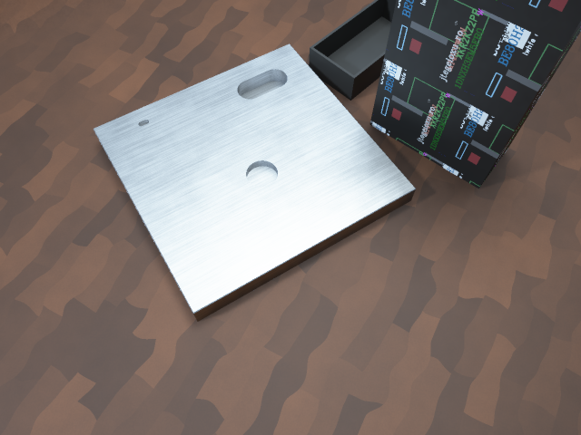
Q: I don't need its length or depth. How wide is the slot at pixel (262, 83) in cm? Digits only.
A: 1.9
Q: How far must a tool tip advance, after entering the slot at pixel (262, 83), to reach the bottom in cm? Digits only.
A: 1.3
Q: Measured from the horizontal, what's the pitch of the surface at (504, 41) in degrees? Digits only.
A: 90
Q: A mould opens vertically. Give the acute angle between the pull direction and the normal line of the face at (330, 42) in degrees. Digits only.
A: 89
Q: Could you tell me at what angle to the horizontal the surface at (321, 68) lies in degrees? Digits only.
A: 90
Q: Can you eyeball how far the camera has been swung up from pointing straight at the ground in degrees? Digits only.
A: 29
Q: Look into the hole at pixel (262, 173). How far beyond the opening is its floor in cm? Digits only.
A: 0.7
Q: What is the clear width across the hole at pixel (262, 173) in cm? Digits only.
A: 2.2
